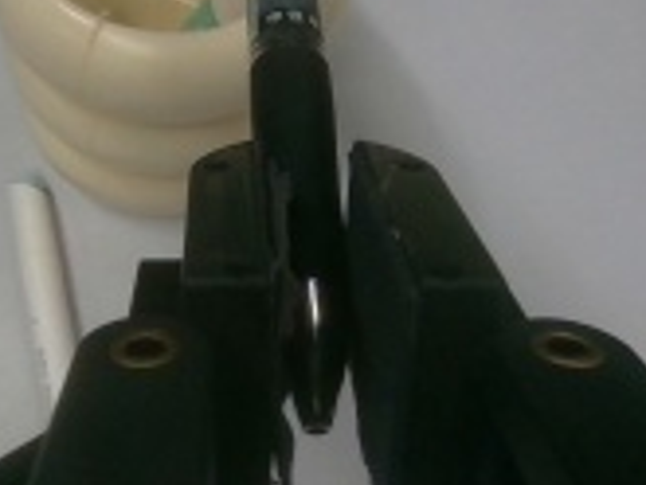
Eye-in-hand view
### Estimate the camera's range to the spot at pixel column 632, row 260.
31.6 centimetres

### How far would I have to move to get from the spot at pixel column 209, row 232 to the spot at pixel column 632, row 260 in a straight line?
26.1 centimetres

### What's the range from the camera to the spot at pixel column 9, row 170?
28.8 centimetres

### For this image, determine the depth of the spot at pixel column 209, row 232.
8.4 centimetres

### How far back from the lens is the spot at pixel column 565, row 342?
7.6 centimetres

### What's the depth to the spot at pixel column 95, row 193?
27.4 centimetres

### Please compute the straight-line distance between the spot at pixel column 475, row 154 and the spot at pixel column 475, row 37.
5.2 centimetres

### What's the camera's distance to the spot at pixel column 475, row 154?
32.1 centimetres

